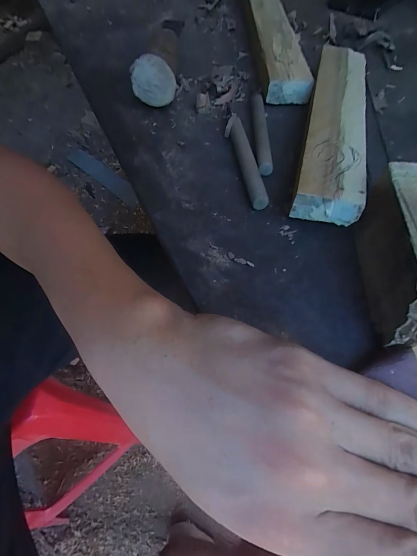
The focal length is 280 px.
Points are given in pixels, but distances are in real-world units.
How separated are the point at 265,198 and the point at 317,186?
0.110 feet

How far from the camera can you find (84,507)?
2.220ft

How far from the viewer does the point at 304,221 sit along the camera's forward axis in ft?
0.63

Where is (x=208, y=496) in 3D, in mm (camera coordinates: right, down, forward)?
(0, 84, 99)

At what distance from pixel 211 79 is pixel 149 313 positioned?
0.26m

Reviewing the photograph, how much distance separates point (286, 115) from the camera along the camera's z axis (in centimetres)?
28.4

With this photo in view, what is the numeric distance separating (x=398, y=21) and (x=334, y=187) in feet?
1.44

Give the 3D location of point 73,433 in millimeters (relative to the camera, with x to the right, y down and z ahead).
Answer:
(-239, 279, 466)

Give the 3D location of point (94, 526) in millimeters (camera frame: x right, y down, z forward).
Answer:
(-288, 636, 648)

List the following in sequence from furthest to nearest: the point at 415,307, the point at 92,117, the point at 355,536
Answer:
the point at 92,117 > the point at 415,307 > the point at 355,536

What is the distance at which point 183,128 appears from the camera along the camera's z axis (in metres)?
0.26

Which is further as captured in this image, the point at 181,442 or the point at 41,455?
the point at 41,455

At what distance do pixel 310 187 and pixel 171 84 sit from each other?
16.3 centimetres

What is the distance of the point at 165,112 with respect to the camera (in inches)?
10.71

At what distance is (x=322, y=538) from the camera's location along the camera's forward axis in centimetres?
9.0

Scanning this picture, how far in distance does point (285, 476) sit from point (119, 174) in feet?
5.05

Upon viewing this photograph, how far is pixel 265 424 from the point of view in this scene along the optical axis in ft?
0.32

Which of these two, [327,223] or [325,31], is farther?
[325,31]

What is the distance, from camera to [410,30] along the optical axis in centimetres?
42.4

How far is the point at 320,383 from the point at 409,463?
1.72 inches

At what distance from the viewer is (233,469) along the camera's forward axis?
3.81 inches

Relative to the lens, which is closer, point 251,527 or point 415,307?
point 251,527

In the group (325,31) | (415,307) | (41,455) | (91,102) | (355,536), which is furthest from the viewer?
(41,455)
